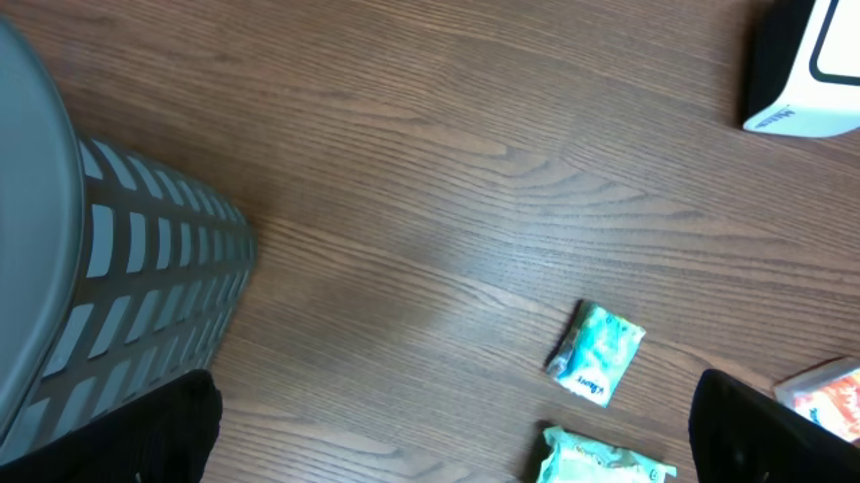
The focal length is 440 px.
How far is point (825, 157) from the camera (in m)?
0.394
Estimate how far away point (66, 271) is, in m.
0.131
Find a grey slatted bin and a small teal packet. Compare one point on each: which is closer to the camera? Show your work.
Grey slatted bin: at (129, 243), depth ≈ 17.4 cm
Small teal packet: at (598, 348), depth ≈ 35.4 cm
Compare the depths: 17.4 < 35.4
Closer: grey slatted bin
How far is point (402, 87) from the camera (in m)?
0.387
